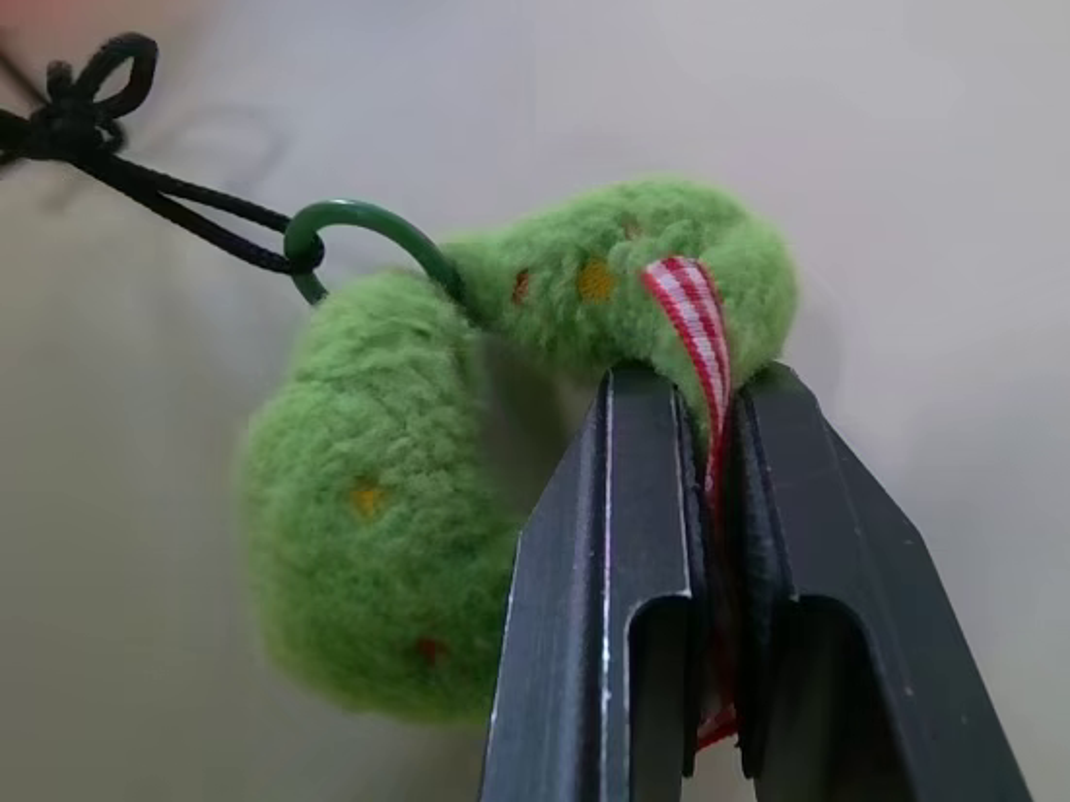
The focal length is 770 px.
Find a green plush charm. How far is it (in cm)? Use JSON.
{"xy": [418, 509], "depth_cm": 7.7}
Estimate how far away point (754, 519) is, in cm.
6.6
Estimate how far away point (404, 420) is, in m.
0.08
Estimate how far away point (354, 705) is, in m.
0.08
